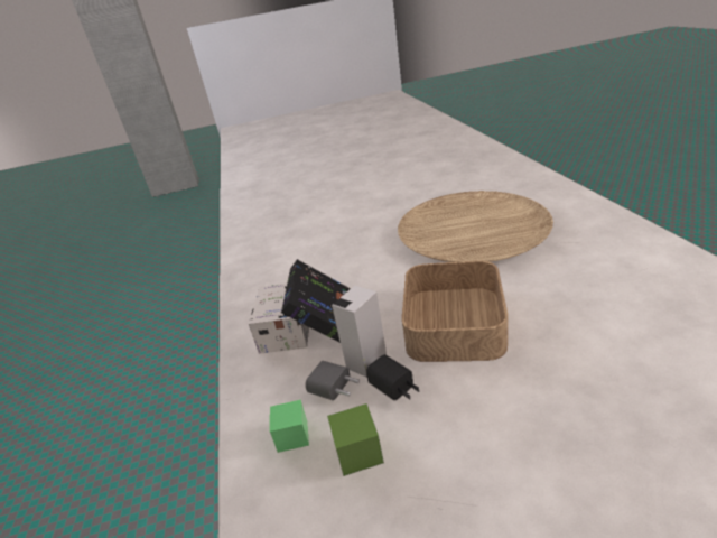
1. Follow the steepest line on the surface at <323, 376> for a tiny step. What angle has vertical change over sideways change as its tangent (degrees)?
1
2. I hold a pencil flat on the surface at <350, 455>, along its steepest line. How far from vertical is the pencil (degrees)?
0
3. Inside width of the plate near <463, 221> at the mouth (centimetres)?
22.8
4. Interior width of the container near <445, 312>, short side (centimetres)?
10.6
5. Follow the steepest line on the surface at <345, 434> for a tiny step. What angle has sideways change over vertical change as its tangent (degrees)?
90
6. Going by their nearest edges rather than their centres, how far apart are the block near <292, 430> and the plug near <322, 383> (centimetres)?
2.8
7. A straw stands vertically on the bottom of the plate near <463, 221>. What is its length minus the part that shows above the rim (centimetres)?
1.3
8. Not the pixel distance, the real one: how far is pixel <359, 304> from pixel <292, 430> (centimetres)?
13.5
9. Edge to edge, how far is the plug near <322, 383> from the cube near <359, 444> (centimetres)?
4.2
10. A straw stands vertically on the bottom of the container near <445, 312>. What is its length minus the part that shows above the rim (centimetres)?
4.1
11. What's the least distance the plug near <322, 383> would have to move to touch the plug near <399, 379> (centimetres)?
0.8
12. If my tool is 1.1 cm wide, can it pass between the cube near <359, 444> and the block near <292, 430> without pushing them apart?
Yes.
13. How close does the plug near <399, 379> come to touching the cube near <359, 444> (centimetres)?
3.7
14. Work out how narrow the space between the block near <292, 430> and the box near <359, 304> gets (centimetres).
7.7
